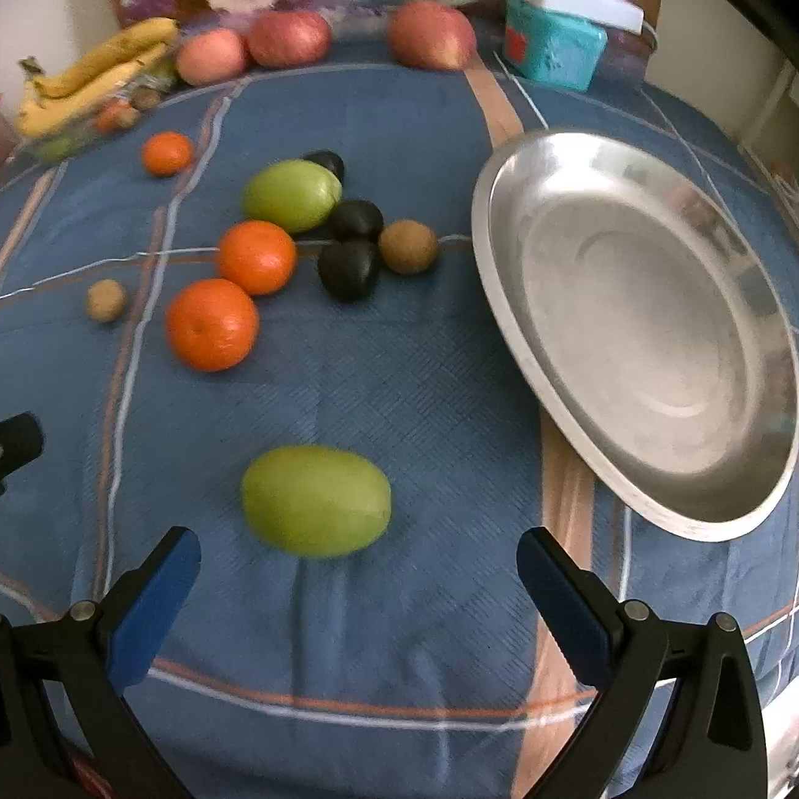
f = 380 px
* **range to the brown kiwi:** 15.0 cm
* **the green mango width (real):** 5.2 cm
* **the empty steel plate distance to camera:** 15.4 cm
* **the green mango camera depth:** 11.5 cm
